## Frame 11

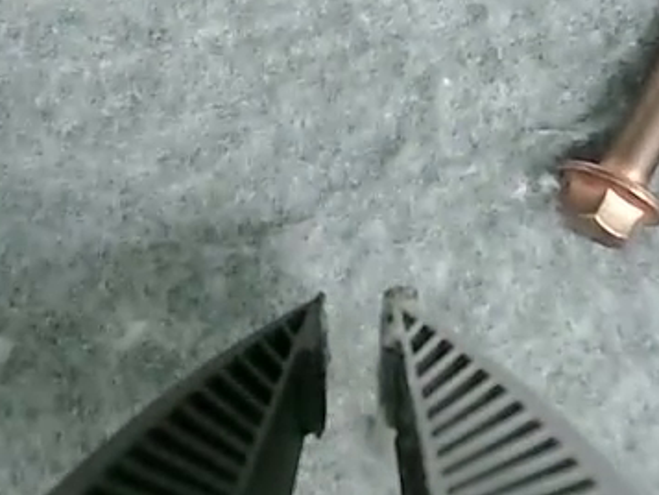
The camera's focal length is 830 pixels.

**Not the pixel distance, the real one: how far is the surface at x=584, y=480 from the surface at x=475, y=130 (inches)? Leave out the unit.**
3.5

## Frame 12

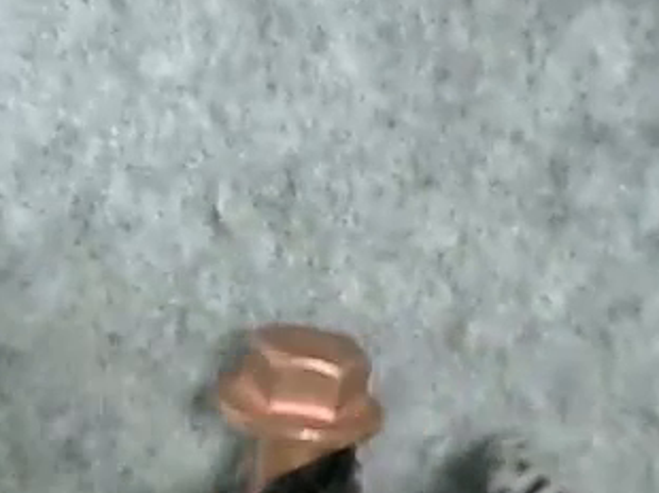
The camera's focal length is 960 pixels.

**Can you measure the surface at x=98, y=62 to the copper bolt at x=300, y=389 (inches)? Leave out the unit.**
1.8

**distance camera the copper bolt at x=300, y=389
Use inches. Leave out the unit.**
4.1

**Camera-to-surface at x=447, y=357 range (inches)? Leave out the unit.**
4.2

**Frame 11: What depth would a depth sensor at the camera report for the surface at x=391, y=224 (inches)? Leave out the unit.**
6.5

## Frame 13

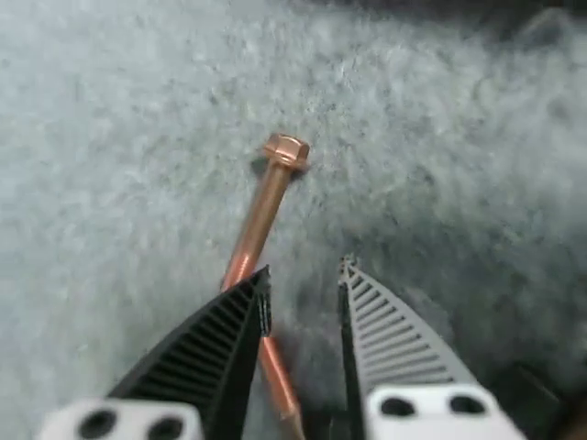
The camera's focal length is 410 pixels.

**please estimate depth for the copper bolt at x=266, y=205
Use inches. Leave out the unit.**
6.4

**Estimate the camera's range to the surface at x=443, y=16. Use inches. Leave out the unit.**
5.7

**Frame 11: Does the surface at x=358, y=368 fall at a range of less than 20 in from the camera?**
yes

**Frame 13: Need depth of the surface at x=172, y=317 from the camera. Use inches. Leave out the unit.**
7.1

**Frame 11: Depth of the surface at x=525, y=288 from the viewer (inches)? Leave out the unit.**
6.4

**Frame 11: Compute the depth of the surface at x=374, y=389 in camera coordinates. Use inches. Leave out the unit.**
6.4

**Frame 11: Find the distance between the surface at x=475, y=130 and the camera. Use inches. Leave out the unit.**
6.5

